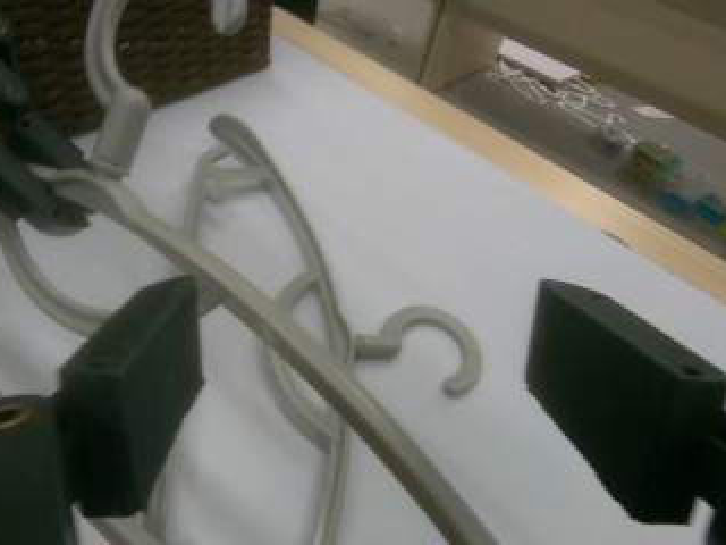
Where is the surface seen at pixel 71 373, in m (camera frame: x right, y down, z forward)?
(-0.038, 0.013, 0.061)

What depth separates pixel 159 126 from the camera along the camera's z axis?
41.1 cm

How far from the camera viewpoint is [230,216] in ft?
1.168

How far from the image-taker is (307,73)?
1.709ft

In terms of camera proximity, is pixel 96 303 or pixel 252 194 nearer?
pixel 96 303

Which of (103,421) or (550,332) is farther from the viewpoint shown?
(550,332)

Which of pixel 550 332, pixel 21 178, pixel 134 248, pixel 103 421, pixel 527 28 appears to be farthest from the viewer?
pixel 527 28

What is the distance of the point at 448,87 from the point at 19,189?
206.1cm

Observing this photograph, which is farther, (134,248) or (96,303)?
(134,248)

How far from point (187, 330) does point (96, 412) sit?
0.026m

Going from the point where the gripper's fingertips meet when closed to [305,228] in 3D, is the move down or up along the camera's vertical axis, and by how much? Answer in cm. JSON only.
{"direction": "up", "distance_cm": 3.8}

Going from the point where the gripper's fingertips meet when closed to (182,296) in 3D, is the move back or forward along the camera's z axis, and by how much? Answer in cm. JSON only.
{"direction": "back", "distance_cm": 2.7}

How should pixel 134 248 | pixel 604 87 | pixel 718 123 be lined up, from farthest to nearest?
pixel 604 87 > pixel 718 123 > pixel 134 248

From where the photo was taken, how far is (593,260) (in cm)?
40.9

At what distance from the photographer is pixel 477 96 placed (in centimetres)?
202.7

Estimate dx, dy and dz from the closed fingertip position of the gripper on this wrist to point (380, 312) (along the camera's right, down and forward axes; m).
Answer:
(0.012, 0.020, 0.215)

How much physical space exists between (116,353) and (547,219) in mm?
419

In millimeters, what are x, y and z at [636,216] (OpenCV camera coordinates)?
(262, -54, 498)

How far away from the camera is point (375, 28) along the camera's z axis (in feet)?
6.901

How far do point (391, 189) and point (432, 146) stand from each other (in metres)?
0.088

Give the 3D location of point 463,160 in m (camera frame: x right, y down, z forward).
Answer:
(0.093, -0.105, 0.469)

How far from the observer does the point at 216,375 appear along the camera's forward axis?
0.891 ft

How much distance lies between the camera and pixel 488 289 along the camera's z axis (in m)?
0.363

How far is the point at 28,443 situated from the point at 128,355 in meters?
0.016

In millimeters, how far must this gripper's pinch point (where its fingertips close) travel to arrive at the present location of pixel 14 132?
145

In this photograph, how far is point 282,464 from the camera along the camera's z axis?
248mm

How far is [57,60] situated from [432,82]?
1762 mm
